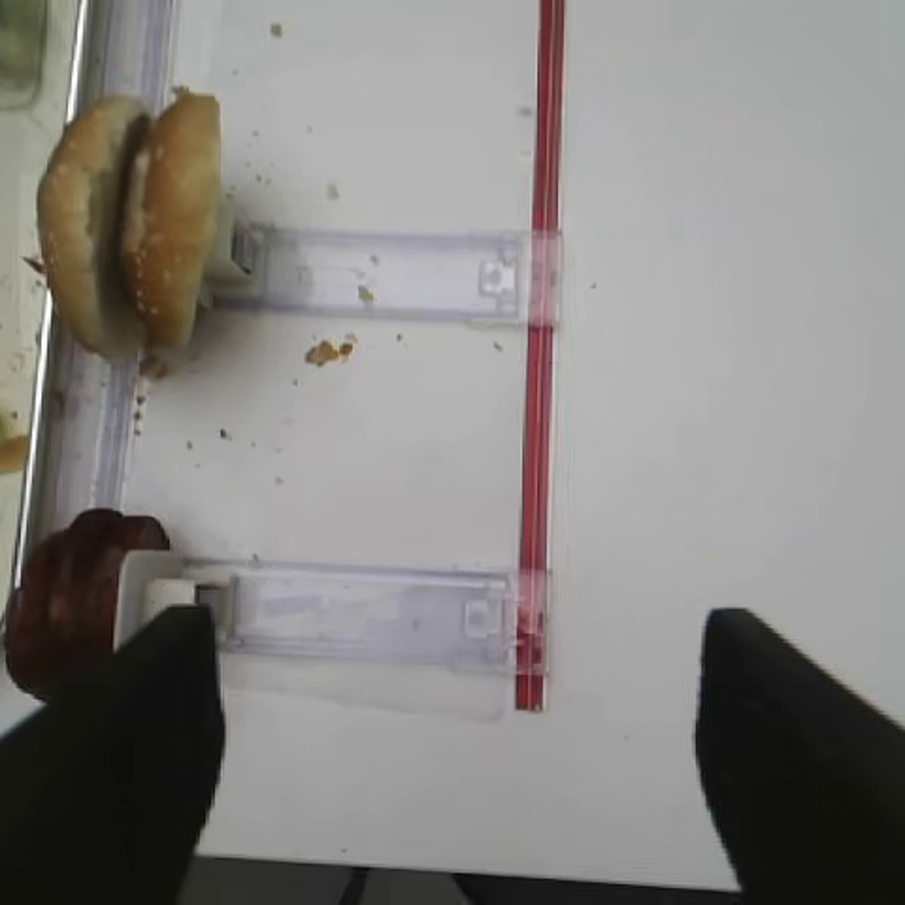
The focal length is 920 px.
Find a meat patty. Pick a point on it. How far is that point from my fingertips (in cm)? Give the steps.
Where the fingertips would meet: at (460, 678), depth ≈ 11.9 cm
Meat patty: at (65, 608), depth ≈ 28.9 cm
Ahead = object depth − fingertip depth = 28.9 − 11.9 = 17.0 cm
Right of the fingertips ≈ -12.4 cm
Down from the fingertips ≈ 2.5 cm
Total distance = √(ahead² + right² + down²) = √(17.0² + (-12.4)² + 2.5²) = 21.2 cm
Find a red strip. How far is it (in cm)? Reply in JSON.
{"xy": [551, 70], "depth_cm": 37.7}
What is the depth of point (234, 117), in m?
0.378
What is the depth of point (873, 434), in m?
0.348
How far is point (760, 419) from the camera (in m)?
0.350
